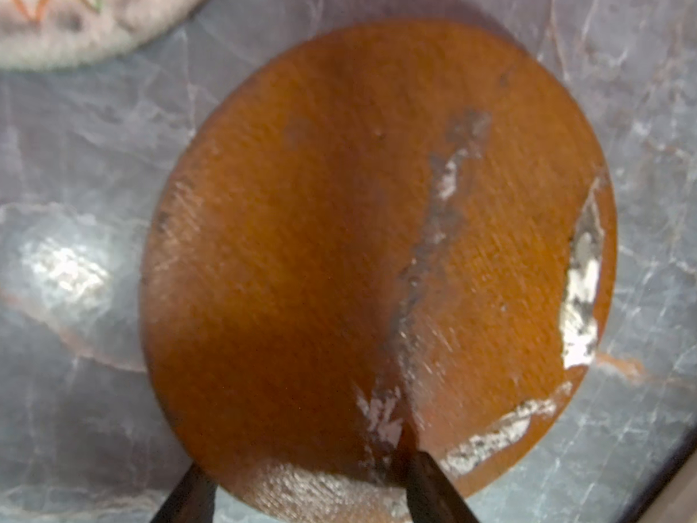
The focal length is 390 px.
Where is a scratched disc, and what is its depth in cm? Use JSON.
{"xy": [379, 258], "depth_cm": 8.2}
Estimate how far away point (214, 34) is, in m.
0.074
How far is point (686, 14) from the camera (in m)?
0.093
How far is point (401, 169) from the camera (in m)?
0.079
